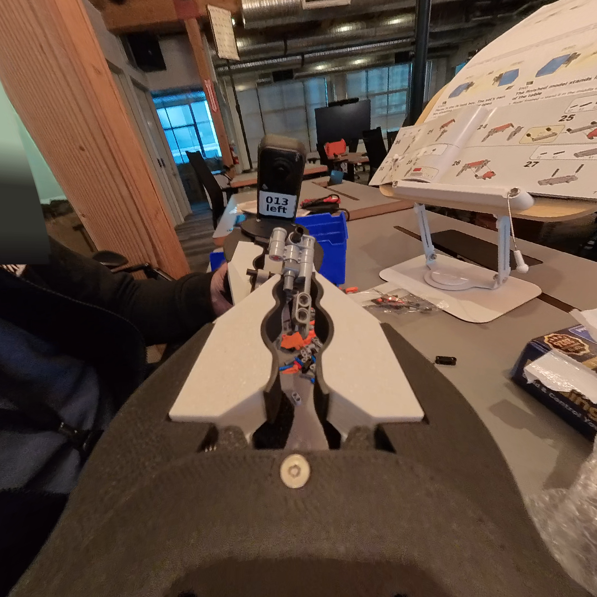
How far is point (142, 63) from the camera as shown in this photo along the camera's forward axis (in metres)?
4.464

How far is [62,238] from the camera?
2.233m

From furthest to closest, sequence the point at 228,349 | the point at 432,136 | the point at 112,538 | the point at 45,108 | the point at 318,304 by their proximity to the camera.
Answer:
1. the point at 45,108
2. the point at 432,136
3. the point at 318,304
4. the point at 228,349
5. the point at 112,538

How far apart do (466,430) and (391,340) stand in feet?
0.106

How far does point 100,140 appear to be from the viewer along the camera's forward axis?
610 mm

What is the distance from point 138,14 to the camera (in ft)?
11.569

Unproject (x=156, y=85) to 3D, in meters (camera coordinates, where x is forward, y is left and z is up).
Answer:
(4.820, 2.732, 4.096)

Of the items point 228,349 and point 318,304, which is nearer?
point 228,349

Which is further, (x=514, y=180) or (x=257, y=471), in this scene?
(x=514, y=180)

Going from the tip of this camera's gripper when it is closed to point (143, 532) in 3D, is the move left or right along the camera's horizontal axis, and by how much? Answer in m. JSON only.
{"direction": "left", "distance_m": 0.026}

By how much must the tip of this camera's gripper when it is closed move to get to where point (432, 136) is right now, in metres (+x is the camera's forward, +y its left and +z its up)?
(0.276, -0.229, 0.263)

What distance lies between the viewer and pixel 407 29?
452.1 centimetres

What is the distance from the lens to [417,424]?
0.204 feet

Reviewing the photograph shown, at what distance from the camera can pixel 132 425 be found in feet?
0.199

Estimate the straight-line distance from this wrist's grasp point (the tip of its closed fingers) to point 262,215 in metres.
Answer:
0.162

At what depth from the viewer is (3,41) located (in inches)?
20.08

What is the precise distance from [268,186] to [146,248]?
0.651m

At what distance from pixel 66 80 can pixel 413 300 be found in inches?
34.13

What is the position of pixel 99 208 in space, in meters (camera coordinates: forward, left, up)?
(0.679, 0.538, 0.243)

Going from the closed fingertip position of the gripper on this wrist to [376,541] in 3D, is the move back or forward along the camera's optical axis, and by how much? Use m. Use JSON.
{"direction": "back", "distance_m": 0.111}

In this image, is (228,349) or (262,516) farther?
(228,349)

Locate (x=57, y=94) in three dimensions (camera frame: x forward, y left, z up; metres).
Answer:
(0.560, 0.538, 0.456)

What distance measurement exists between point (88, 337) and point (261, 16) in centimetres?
498.6

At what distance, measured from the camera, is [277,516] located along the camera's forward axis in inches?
1.72

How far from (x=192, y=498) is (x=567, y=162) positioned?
428 mm

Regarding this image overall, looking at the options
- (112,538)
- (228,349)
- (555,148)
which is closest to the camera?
(112,538)

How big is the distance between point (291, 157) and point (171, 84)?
21.601 feet
